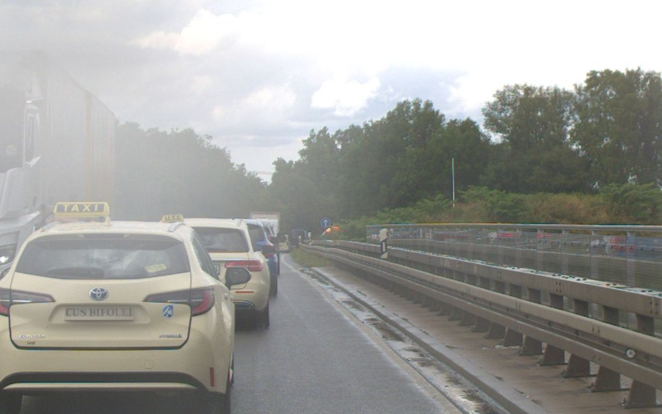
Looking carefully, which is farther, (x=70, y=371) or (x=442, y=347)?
(x=442, y=347)

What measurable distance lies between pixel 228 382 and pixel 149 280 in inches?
34.8

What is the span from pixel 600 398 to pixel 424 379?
9.89 feet

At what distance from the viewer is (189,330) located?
12.9 m

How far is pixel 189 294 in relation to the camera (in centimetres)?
1291

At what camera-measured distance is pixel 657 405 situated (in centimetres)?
1372

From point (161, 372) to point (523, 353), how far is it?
714 centimetres

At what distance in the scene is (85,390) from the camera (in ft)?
41.8

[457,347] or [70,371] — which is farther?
[457,347]

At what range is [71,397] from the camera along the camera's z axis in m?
12.8

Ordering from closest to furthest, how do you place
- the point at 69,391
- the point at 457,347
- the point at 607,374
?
the point at 69,391 → the point at 607,374 → the point at 457,347

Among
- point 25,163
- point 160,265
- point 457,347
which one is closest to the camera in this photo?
point 160,265

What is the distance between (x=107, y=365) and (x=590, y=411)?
3557mm

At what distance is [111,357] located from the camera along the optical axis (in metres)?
12.8

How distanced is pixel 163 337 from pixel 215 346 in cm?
35

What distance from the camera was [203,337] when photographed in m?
12.8

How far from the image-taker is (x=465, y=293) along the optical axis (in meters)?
24.0

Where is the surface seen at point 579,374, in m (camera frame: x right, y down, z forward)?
(2.12, 1.41, 16.51)

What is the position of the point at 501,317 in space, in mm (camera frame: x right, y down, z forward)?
(2033, 1308, 23133)

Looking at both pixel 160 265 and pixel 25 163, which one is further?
pixel 25 163

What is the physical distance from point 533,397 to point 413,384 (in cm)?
212

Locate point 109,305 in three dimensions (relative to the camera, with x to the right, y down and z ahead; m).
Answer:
(-1.47, 0.65, 12.79)

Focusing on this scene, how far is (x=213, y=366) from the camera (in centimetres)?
1289
